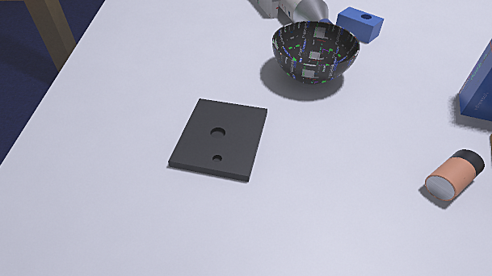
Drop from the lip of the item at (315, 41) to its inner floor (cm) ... 5.0 cm
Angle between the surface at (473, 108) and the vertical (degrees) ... 0 deg
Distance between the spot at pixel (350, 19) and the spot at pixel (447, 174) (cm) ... 35.2 cm
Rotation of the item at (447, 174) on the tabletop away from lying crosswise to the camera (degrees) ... 38 deg
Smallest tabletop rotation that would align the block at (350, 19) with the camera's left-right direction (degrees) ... 43 deg
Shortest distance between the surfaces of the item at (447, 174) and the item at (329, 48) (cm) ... 17.5 cm
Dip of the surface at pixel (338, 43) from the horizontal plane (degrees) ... 65 deg
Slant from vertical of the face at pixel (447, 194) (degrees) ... 0 deg
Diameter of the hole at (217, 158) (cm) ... 1.2 cm
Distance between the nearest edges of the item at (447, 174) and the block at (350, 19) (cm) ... 27.7 cm
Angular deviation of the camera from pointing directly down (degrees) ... 44 deg
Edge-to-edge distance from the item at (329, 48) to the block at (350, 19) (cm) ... 8.2 cm
